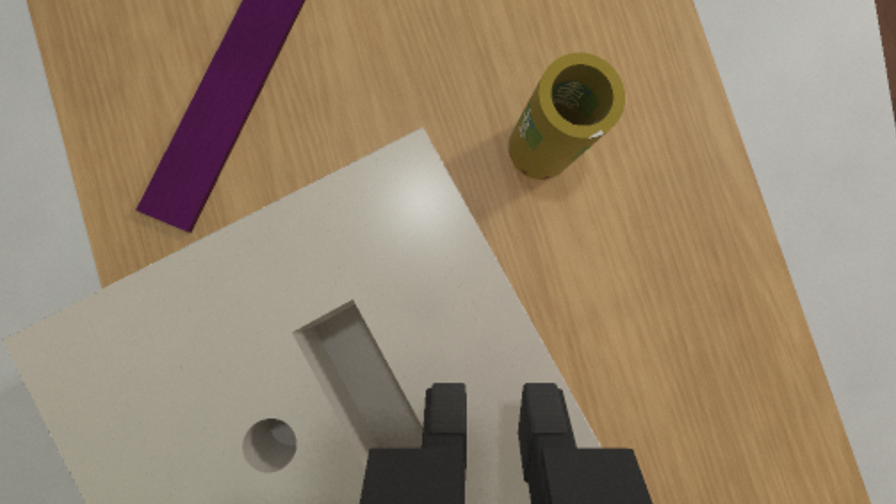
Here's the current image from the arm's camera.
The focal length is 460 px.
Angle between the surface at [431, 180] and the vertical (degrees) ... 90°
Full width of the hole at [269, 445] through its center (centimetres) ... 1.7 cm
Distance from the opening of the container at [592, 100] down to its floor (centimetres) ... 5.6 cm
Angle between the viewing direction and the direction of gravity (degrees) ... 7°
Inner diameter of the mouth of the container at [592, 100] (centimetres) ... 2.3 cm
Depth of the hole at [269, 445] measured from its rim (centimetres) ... 2.8 cm
